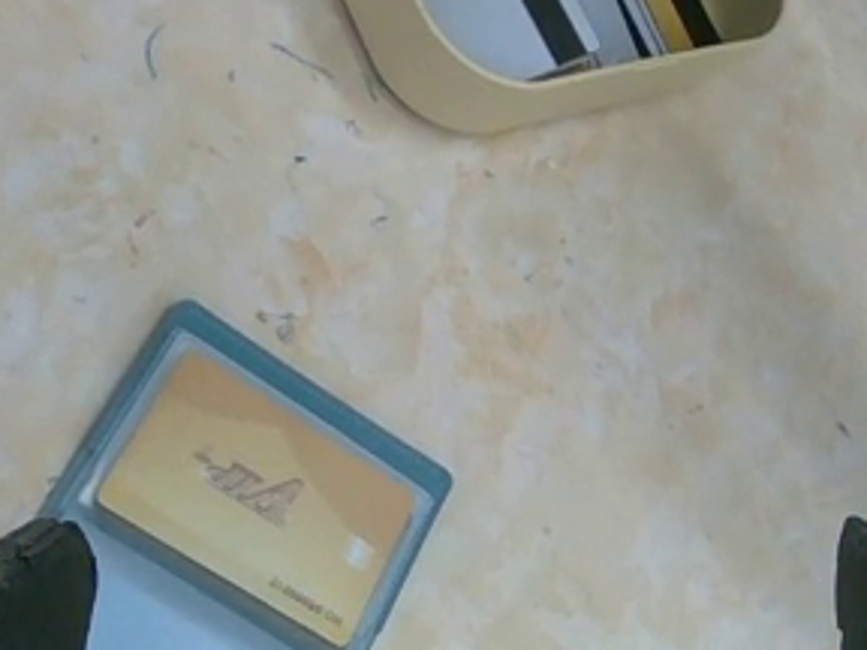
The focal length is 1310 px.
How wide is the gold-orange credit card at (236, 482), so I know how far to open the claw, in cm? 5.4 centimetres
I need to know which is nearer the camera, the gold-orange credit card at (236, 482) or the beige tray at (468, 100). the gold-orange credit card
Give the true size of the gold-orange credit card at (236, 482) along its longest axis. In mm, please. 87 millimetres
